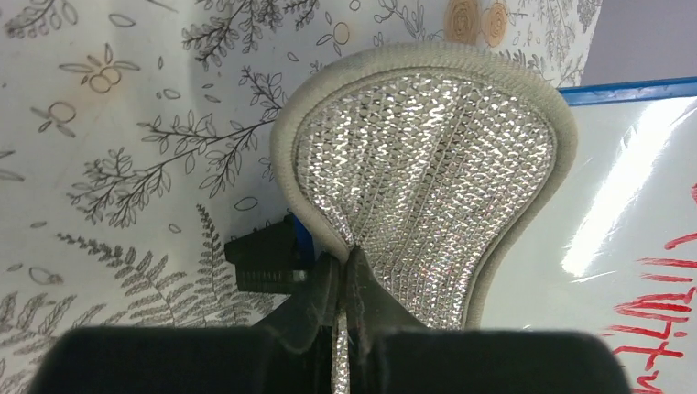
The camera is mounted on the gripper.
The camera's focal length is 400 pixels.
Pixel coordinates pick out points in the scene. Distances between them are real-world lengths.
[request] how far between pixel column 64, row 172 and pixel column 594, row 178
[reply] Close to 17.8 cm.
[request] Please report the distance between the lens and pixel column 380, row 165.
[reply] Roughly 12.3 cm from the viewpoint.
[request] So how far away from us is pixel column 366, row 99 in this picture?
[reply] It's 11.2 cm away.
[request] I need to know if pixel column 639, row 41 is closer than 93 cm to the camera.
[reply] yes
